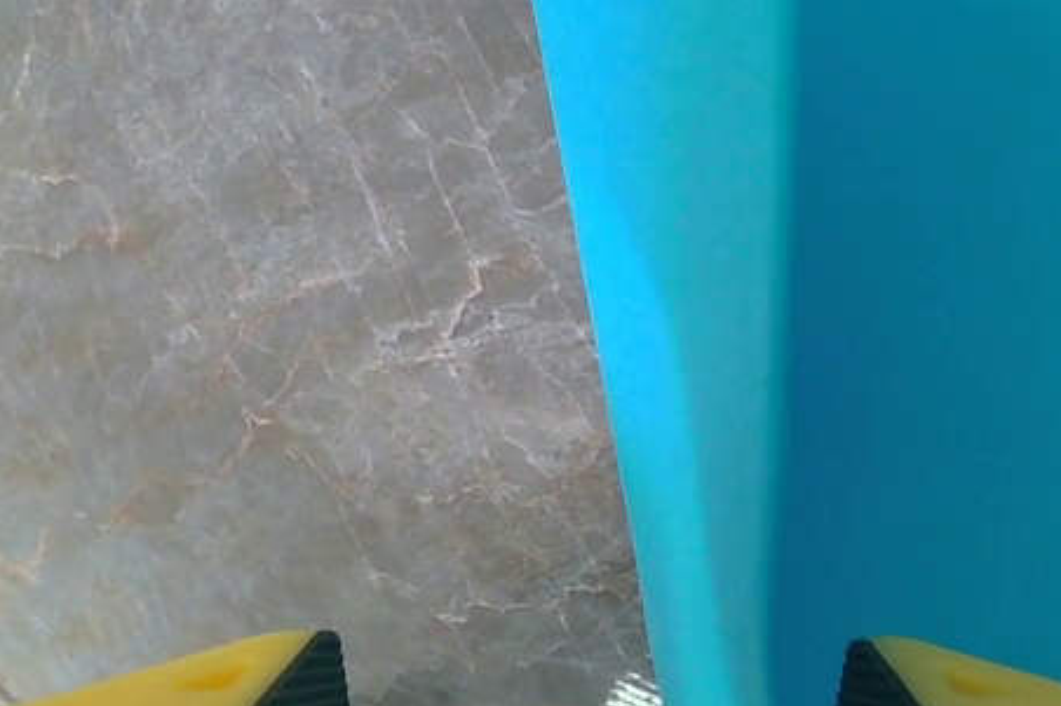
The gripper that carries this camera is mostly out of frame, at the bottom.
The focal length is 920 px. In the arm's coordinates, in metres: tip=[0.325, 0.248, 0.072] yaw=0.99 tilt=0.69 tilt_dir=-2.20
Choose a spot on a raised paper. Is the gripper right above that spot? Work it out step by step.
Raised paper: pixel (1003, 242)
Going straight down, the gripper lands at: (832, 454)
Offset right in the picture ≈ 0.017 m
Offset up in the picture ≈ 0.035 m
Picture right, in the arm's axes = (cos(yaw), sin(yaw)) = (cos(0.99), sin(0.99)) = (0.549, 0.836)
Picture up, in the arm's axes = (-sin(yaw), cos(yaw)) = (-0.836, 0.549)
Move = offset right · picture right + offset up · picture up = 0.017 · (0.549, 0.836) + 0.035 · (-0.836, 0.549) = (-0.020, 0.033) m
Target = tip + move = (0.325, 0.248) + (-0.020, 0.033) = (0.305, 0.281) m
Distance to move = √((-0.020)² + 0.033²) = 0.039 m
Lined up (within 0.02 m)? 0.039 ≥ 0.02, so no
